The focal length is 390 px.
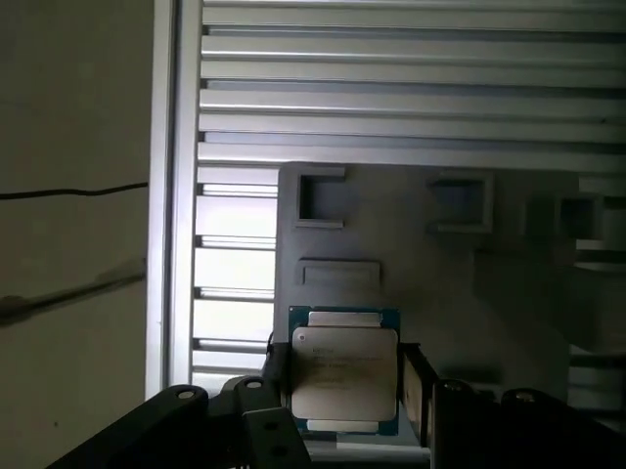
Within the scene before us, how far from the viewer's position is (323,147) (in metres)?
0.29

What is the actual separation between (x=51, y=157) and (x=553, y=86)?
4.162ft

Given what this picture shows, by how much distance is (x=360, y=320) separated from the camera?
0.16 m

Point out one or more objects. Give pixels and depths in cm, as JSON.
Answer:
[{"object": "cpu", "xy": [344, 376], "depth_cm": 15.5}, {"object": "grey fixture plate", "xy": [390, 224], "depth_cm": 28.1}]

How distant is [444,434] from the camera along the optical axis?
95mm

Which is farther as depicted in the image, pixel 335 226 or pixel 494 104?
pixel 494 104

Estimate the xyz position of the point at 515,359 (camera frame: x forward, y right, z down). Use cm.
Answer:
(28.2, 14.8, 8.8)

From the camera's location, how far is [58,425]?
1.17m

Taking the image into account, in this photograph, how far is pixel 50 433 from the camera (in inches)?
46.03

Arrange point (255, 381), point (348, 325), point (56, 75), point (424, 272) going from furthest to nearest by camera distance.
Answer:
1. point (56, 75)
2. point (424, 272)
3. point (348, 325)
4. point (255, 381)

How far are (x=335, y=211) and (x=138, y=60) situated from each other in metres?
1.09

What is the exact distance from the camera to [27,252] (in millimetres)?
1135

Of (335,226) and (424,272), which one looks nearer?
(335,226)

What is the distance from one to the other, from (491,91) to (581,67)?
0.217ft

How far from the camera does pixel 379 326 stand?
15.9cm

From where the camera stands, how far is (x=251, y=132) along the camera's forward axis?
29.0 cm

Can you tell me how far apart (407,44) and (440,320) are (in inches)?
8.07

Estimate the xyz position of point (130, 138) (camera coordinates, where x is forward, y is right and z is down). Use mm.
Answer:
(1111, -530, -293)
